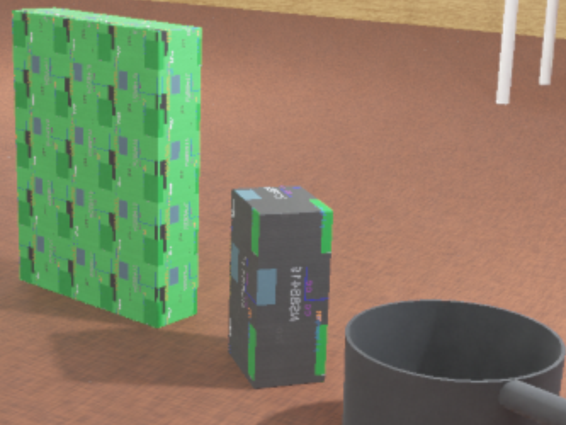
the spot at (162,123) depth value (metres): 1.053
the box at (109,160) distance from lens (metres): 1.101
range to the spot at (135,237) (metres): 1.099
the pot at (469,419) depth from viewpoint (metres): 0.776
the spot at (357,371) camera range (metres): 0.819
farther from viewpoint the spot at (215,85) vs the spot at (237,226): spot at (215,85)
